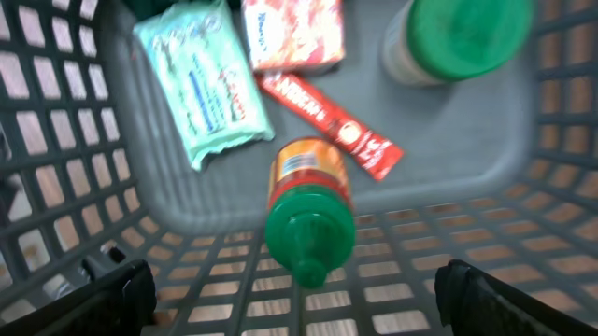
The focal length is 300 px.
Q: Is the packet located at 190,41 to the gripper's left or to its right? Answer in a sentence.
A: To reach the packet located at 190,41, the hand has to go left.
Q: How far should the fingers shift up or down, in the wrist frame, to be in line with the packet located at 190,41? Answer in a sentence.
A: Aligning the fingers with the packet located at 190,41, as seen in the wrist camera, takes a vertical move of 58 mm up.
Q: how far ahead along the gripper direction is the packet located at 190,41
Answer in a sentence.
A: In the pointing direction, the distance still to close between the jaws and the packet located at 190,41 is 183 mm.
